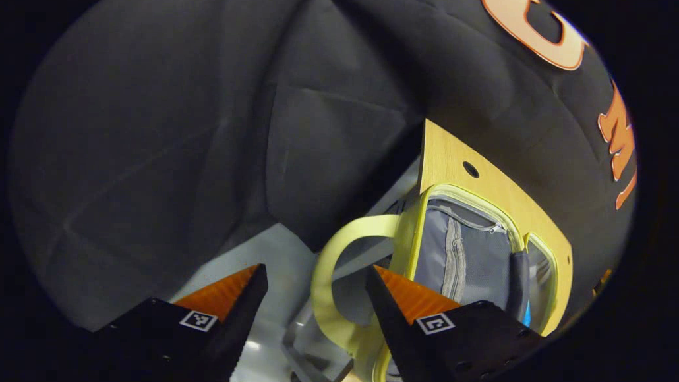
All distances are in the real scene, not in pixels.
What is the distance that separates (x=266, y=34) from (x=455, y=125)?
53.4 cm

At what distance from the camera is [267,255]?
812mm

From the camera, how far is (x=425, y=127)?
20.25 inches

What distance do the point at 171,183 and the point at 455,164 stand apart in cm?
65.9

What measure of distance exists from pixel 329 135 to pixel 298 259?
0.60 m

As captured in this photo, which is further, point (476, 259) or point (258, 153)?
point (258, 153)

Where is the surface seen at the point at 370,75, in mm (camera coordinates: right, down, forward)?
(83, -323, 447)

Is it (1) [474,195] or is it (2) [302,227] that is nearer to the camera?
(1) [474,195]

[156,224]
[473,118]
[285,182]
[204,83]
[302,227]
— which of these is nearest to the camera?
[204,83]

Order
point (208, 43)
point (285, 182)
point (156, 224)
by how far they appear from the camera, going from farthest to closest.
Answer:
point (285, 182)
point (156, 224)
point (208, 43)

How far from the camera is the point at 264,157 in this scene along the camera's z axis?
1.982 ft

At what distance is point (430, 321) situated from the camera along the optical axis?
0.225ft

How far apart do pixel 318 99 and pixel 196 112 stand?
306mm

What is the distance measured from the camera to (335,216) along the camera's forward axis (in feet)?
2.76

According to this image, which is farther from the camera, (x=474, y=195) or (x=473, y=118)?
(x=473, y=118)

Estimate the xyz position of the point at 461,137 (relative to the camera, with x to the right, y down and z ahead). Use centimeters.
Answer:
(36.5, -17.2, 53.0)

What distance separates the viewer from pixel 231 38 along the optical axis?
0.23 m

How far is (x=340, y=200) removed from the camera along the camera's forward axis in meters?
0.77

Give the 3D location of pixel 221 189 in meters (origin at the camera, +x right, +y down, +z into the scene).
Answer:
(-0.317, -0.001, 0.508)

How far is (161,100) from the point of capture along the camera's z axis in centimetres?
20.4

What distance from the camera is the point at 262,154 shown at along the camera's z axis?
1.930 feet

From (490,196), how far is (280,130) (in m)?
0.62

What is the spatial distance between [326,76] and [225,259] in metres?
0.83
